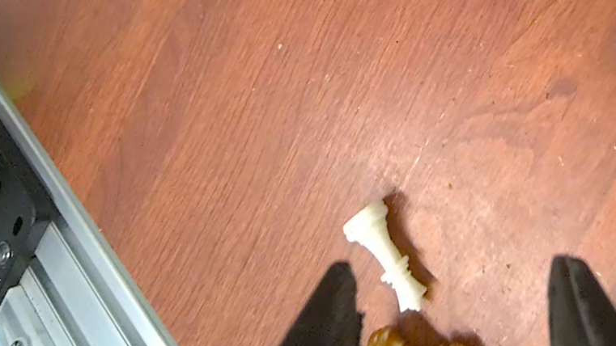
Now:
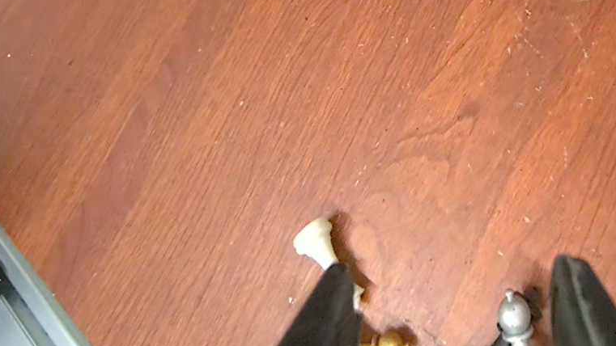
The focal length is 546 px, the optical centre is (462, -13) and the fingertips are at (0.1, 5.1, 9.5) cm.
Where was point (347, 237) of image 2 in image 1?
[405, 222]
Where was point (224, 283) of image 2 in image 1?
[270, 249]
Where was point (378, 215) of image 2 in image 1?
[444, 202]
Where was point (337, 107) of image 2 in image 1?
[393, 63]
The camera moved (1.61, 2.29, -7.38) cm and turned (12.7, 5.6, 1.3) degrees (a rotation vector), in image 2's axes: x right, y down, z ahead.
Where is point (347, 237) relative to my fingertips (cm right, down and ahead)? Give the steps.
Match in image 1: (405, 222)
Lens distortion: small
With the camera's turn undone = (405, 222) rotated by (-12.7, -5.6, -1.3) degrees = (346, 391)
Disparity in y = 391 - 237 = 154 px
Pixels from centre = 391 - (-13) = 404 px
Depth = (focal length * move down - pixels from centre * move ahead) / disparity = (546 * 2.29 - 404 * (-7.38)) / 154 = (1250.34 - (-2981.52)) / 154 = 4231.86 / 154 = 27.5 cm
Right of the camera ≈ -5.8 cm
Down from the camera ≈ 11.8 cm
From the fingertips = (right, down, depth) - fingertips = (-5.8, 11.8, 27.5) - (0.1, 5.1, 9.5) = (-5.9, 6.7, 18.0) cm
Between the fingers? no
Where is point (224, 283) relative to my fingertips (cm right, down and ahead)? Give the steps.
Match in image 1: (270, 249)
Lens distortion: small
With the camera's turn undone = (270, 249) rotated by (-12.7, -5.6, -1.3) degrees = (181, 442)
Disparity in y = 442 - 283 = 159 px
Pixels from centre = 442 - (-13) = 455 px
Depth = (focal length * move down - pixels from centre * move ahead) / disparity = (546 * 2.29 - 455 * (-7.38)) / 159 = (1250.34 - (-3357.9)) / 159 = 4608.24 / 159 = 29.0 cm
Right of the camera ≈ -12.7 cm
Down from the camera ≈ 14.7 cm
From the fingertips = (right, down, depth) - fingertips = (-12.7, 14.7, 29.0) - (0.1, 5.1, 9.5) = (-12.8, 9.6, 19.5) cm
Between the fingers? no
